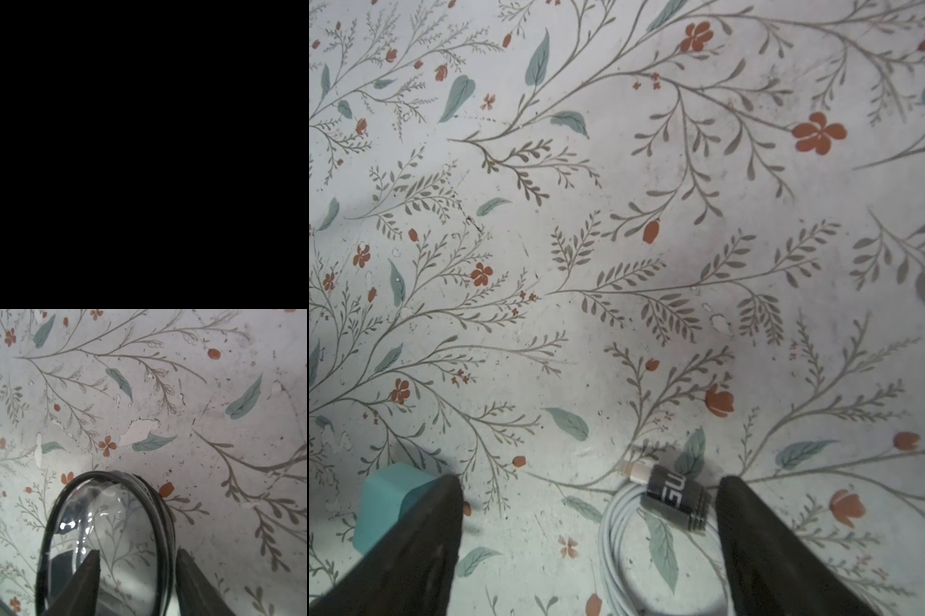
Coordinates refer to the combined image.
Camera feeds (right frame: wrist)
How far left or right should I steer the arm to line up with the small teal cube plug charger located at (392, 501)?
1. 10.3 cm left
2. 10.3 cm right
1
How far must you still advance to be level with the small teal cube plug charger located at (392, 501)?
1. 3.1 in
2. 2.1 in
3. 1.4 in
2
